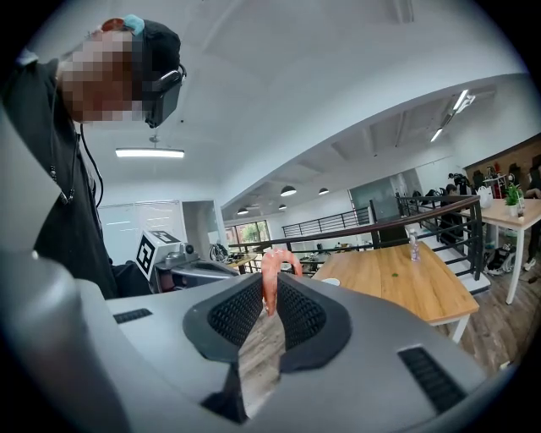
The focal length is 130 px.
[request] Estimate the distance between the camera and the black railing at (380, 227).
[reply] 1.01 meters.
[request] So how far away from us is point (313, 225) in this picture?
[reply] 7.15 meters.
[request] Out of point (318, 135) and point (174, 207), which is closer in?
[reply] Point (318, 135).
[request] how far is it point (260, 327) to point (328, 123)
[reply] 2.58 meters.
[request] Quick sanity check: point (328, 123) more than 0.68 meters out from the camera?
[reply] Yes.
